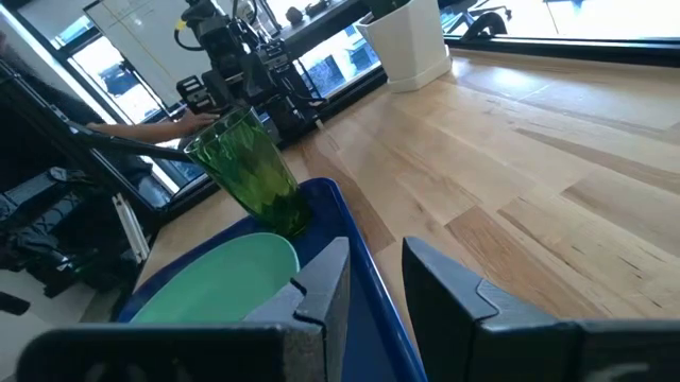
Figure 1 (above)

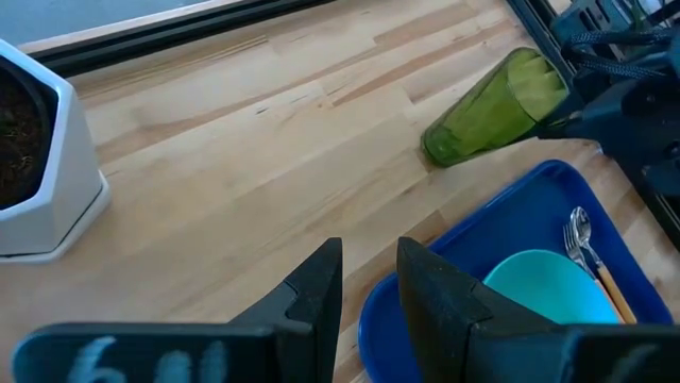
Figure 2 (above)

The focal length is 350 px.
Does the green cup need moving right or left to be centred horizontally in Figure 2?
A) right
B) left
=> B)
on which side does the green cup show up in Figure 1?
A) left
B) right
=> A)
